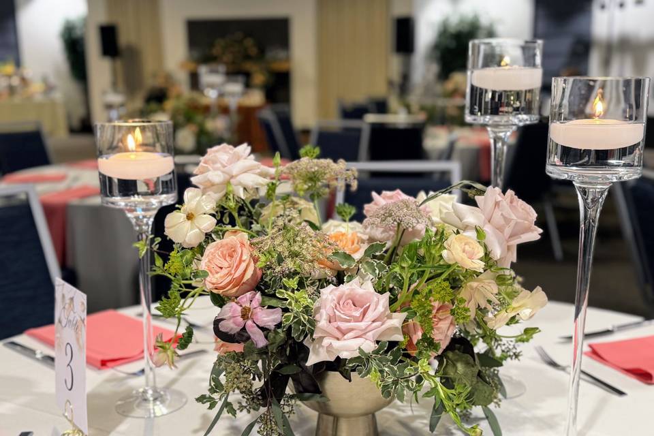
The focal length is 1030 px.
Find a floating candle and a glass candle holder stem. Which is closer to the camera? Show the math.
Floating candle: at (597, 133), depth ≈ 90.3 cm
Glass candle holder stem: at (146, 300), depth ≈ 105.3 cm
Depths: 90.3 < 105.3
Closer: floating candle
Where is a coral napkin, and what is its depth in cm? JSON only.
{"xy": [107, 338], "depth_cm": 121.6}
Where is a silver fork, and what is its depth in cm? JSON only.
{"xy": [584, 372], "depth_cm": 113.3}
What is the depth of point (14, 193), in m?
1.440
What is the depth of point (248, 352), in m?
0.882
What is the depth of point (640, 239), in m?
1.736
